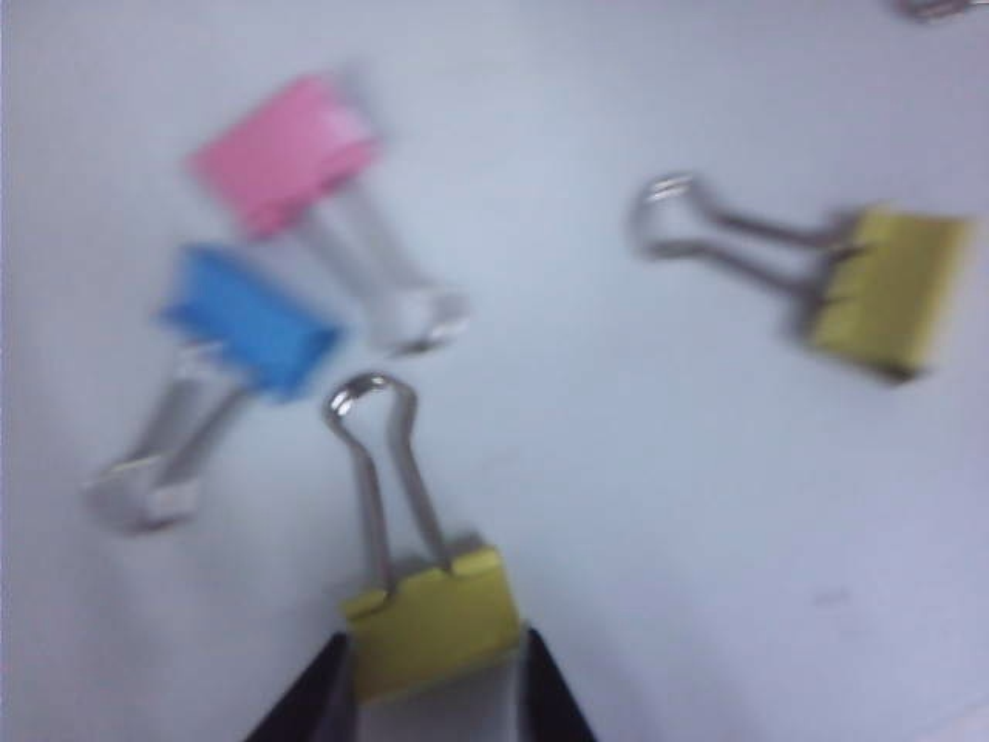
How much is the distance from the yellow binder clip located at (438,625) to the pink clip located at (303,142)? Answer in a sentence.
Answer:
Between the yellow binder clip located at (438,625) and the pink clip located at (303,142), the distance is 8.1cm.
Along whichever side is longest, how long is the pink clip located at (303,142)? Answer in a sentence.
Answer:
The length of the pink clip located at (303,142) is about 2.7cm.
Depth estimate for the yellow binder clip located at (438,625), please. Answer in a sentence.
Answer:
The picture puts the yellow binder clip located at (438,625) at a depth of 10.6cm.
